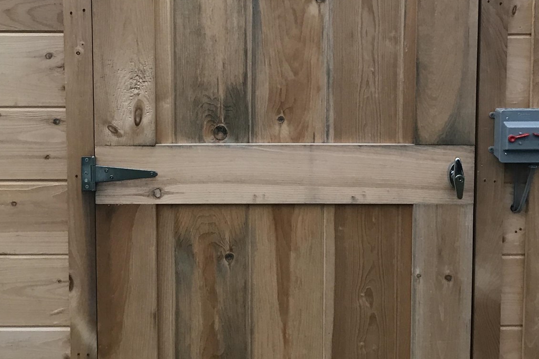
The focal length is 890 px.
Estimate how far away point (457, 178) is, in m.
2.06
